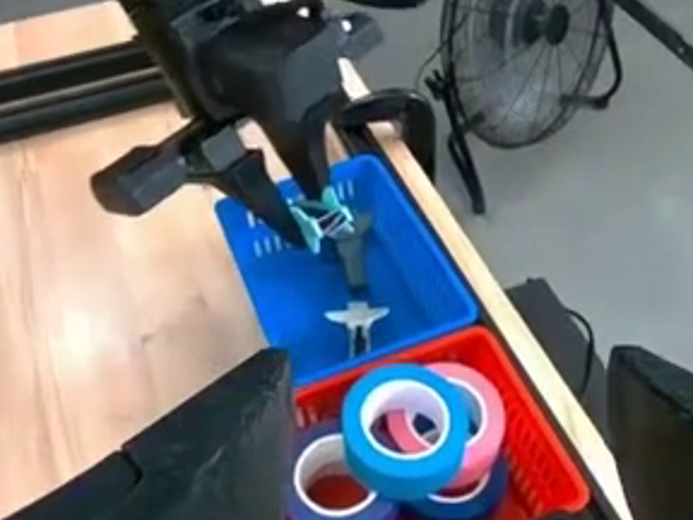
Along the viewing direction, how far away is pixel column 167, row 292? 53.3cm
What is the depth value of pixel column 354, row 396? 38.1cm
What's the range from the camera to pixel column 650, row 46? 217.6cm
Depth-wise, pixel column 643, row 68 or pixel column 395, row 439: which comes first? Pixel column 395, row 439
